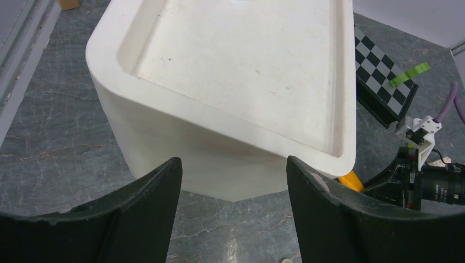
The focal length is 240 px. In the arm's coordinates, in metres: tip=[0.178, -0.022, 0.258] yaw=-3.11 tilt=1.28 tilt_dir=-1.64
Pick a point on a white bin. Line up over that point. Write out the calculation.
White bin: at (223, 74)
Where the gripper would land: (185, 200)
Offset right in the image ≈ -0.004 m
Offset up in the image ≈ 0.072 m
Image right, in the arm's axes = (cos(yaw), sin(yaw)) = (cos(-3.11), sin(-3.11)) = (-1.000, -0.032)
Image up, in the arm's axes = (-sin(yaw), cos(yaw)) = (0.032, -1.000)
Move = offset right × image right + offset up × image up = -0.004 × (-1.000, -0.032) + 0.072 × (0.032, -1.000) = (0.006, -0.072) m
Goal = tip + move = (0.178, -0.022) + (0.006, -0.072) = (0.184, -0.094) m
Length of the move = √(0.006² + (-0.072)²) = 0.072 m
Lined up to begin with (within 0.02 m)? 0.072 ≥ 0.02, so no
